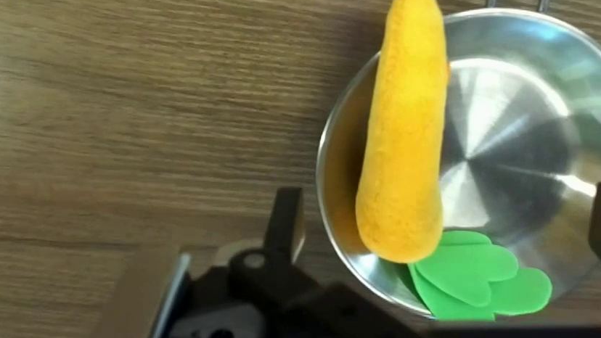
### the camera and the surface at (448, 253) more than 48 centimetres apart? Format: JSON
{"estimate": false}

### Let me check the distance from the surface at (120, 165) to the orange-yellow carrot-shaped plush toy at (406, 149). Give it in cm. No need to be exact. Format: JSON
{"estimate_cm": 14}

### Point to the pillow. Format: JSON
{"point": null}

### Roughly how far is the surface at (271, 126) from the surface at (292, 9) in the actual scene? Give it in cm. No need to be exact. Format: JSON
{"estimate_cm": 5}

